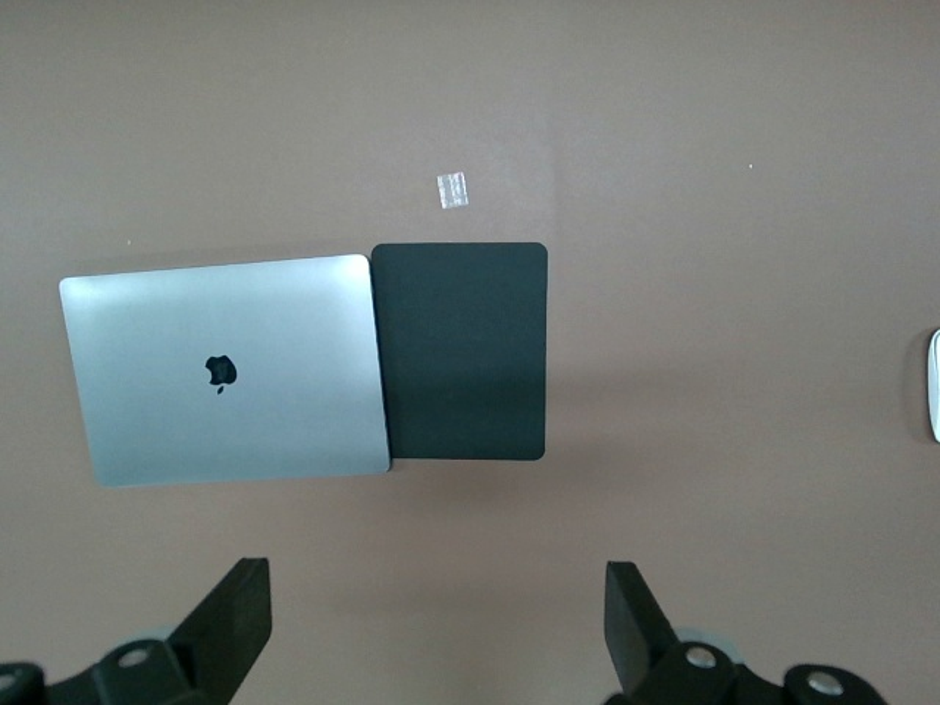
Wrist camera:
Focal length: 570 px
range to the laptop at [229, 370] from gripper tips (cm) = 43.7
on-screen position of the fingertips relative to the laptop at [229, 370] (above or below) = below
